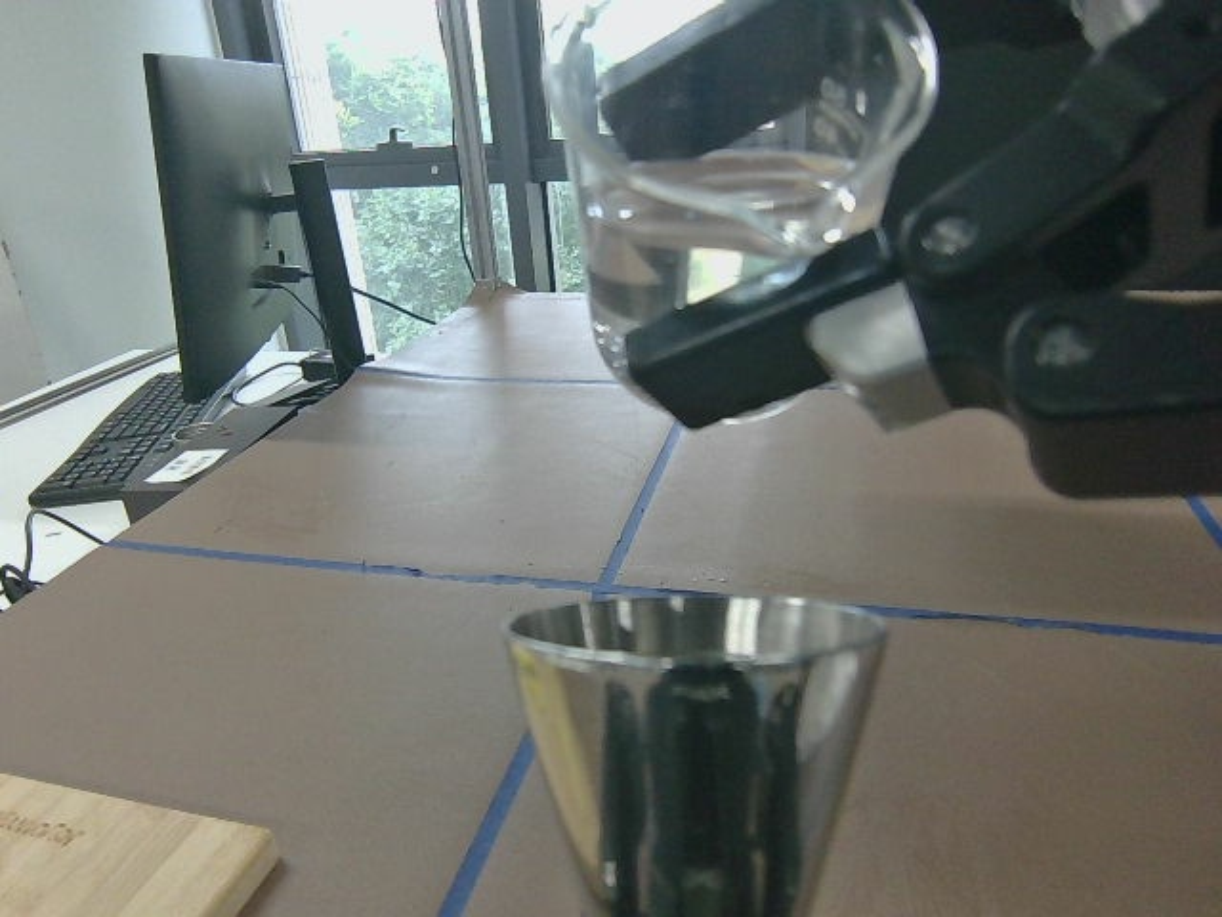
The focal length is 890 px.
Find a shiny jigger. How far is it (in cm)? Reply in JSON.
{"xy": [697, 721], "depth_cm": 14.5}
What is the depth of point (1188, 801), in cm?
39.6
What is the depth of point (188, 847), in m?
0.385
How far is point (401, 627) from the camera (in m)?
0.562
